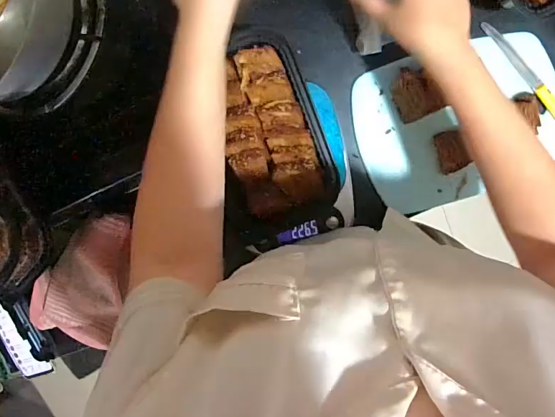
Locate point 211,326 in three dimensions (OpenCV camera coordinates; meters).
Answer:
(-0.038, 0.066, 0.243)

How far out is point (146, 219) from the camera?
364 mm

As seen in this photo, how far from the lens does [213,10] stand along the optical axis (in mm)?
360

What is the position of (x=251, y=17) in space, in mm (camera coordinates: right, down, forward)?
(-35, -222, 487)

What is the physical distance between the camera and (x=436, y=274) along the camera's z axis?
0.27m

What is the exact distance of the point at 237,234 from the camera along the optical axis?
1.849 ft

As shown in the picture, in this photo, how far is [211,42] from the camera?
362mm

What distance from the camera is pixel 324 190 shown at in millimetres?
488

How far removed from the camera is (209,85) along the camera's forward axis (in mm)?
367

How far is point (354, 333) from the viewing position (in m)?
0.24

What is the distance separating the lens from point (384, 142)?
52.3 cm

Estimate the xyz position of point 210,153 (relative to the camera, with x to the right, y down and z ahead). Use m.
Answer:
(-0.058, -0.046, 0.374)
